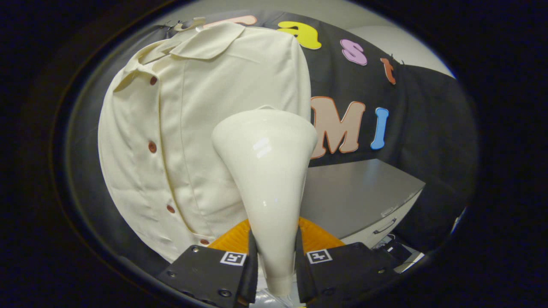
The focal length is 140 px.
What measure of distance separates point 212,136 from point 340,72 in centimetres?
68.3

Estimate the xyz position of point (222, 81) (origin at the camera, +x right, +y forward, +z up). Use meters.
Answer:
(-0.062, 0.127, 0.101)

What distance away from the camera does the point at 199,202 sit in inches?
6.16

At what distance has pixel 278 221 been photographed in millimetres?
102

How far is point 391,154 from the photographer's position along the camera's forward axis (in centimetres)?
80.9

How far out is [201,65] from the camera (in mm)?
110

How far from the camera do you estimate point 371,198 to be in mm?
302

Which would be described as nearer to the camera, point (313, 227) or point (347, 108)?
point (313, 227)

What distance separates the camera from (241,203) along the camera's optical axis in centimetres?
16.9

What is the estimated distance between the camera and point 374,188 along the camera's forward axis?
1.135 ft

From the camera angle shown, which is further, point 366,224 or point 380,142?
point 380,142

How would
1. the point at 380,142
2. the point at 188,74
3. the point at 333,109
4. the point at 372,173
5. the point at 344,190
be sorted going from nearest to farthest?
the point at 188,74
the point at 344,190
the point at 372,173
the point at 333,109
the point at 380,142

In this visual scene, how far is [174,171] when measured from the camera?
14.0cm

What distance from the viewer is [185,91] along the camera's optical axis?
118 mm

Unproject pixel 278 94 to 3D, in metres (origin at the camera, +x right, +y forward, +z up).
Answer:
(0.001, 0.149, 0.088)

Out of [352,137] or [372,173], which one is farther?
[352,137]

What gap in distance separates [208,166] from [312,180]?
1.096 ft

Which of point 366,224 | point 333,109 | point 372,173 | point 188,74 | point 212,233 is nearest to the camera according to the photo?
point 188,74

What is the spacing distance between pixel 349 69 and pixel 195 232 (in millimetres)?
890

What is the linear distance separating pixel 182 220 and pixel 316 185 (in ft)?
1.125

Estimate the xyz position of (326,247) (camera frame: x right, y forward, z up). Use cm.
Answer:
(3.4, 7.6, -7.1)

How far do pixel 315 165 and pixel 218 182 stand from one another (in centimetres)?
57.1

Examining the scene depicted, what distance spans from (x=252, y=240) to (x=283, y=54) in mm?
239
